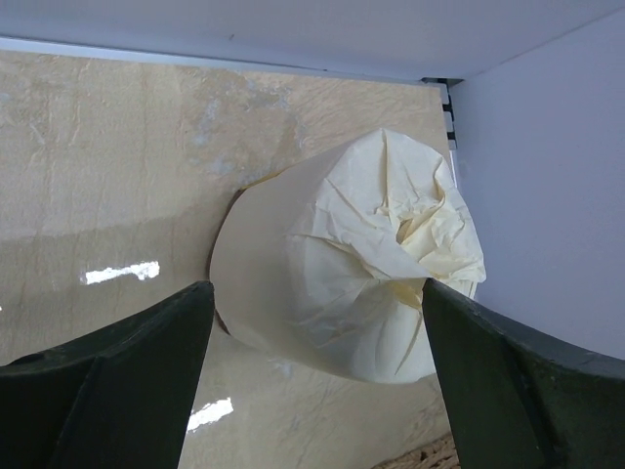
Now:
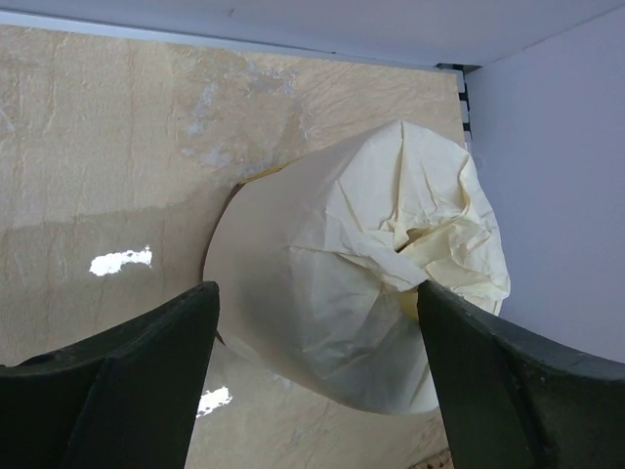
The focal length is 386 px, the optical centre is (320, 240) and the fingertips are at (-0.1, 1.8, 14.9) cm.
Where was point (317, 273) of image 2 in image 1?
[308, 256]
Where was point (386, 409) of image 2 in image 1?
[373, 378]
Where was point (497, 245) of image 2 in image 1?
[472, 232]
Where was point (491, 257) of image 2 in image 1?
[470, 242]
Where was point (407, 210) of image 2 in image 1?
[395, 199]
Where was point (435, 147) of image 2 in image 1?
[413, 150]
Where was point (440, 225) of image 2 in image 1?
[422, 216]
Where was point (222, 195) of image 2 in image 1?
[225, 200]
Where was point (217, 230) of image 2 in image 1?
[221, 231]
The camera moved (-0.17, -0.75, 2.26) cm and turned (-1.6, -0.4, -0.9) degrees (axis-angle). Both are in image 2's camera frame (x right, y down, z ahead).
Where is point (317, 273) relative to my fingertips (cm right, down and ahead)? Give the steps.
Match in image 1: (308, 256)
Lens distortion: small
Corrected for the turn = (308, 256) rotated by (1.6, 0.4, 0.9) degrees = (311, 245)
Parallax in y = 245 - 273 = -28 px
Pixels from centre = 245 - 240 = 5 px
Depth = (focal length * move down - pixels from centre * move ahead) / parallax = (386 * (-0.75) - 5 * 2.26) / (-28) = (-289.5 - 11.3) / (-28) = -300.8 / (-28) = 10.7 cm
Right of the camera = (x - centre x) * depth / focal length = (317 - 320) * 10.7 / 386 = -0.1 cm
Down from the camera = (y - centre y) * depth / focal length = (273 - 240) * 10.7 / 386 = 0.9 cm
From the fingertips = (right, down, depth) - fingertips = (-0.1, 0.9, 10.7) - (-0.1, 1.8, 14.9) = (0.0, -0.9, -4.2) cm
Would closing now pinch that exact spot? no
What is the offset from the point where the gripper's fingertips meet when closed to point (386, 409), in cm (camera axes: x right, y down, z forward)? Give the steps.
Match in image 1: (373, 378)
Lens distortion: small
Corrected for the turn = (373, 378) rotated by (1.6, 0.4, 0.9) degrees = (373, 367)
Parallax in y = 367 - 409 = -42 px
Pixels from centre = 367 - 240 = 127 px
Depth = (focal length * move down - pixels from centre * move ahead) / parallax = (386 * (-0.75) - 127 * 2.26) / (-42) = (-289.5 - 287.02) / (-42) = -576.52 / (-42) = 13.7 cm
Right of the camera = (x - centre x) * depth / focal length = (386 - 320) * 13.7 / 386 = 2.3 cm
Down from the camera = (y - centre y) * depth / focal length = (409 - 240) * 13.7 / 386 = 6.0 cm
From the fingertips = (right, down, depth) - fingertips = (2.3, 6.0, 13.7) - (-0.1, 1.8, 14.9) = (2.4, 4.2, -1.2) cm
Would closing now pinch that exact spot? maybe
